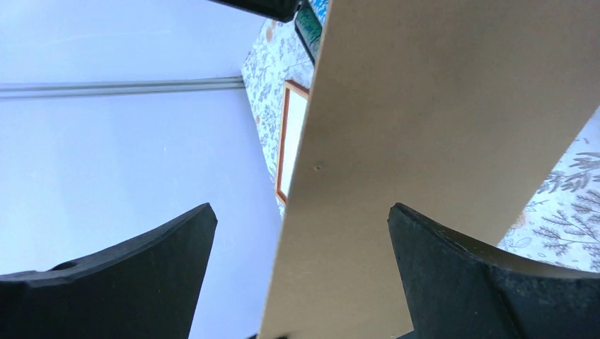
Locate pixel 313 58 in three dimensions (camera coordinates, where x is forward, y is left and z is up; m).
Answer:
(0.541, -0.018, 0.204)

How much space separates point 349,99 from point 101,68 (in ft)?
2.892

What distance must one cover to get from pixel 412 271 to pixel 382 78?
0.286ft

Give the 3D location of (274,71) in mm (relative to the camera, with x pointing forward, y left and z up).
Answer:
(799, 73, 265)

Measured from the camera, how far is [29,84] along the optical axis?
2.509 feet

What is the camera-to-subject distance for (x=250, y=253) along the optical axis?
3.003ft

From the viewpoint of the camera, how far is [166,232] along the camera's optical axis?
102mm

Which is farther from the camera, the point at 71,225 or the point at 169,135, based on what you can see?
the point at 169,135

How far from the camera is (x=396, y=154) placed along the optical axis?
174mm

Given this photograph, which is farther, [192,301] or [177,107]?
[177,107]

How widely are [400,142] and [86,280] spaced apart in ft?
0.496

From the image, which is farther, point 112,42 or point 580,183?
point 112,42

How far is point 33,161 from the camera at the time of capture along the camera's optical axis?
2.441 feet

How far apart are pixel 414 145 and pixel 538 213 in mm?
259

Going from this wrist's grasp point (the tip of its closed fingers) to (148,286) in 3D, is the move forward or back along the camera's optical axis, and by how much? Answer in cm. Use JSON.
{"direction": "back", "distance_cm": 6.3}

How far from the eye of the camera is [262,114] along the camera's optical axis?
92.0cm

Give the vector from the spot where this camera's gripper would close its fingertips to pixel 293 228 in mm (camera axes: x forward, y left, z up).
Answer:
(23, 4, -13)

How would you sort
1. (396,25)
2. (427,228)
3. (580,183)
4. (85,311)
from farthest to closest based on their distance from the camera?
(580,183), (396,25), (427,228), (85,311)

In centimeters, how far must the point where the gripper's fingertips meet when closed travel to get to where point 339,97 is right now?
5.7

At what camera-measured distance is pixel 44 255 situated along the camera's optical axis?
707mm

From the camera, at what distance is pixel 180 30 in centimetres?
74.1

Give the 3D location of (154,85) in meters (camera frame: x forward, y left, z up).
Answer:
(0.912, 0.445, 0.264)

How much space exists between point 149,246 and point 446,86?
158 mm

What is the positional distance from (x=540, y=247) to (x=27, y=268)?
38.07 inches

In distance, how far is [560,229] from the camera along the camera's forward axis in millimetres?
320

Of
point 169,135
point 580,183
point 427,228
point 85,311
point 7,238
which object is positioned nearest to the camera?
point 85,311

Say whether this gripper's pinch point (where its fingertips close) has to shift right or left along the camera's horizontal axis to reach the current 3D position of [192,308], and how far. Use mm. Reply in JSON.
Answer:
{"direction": "left", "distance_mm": 42}
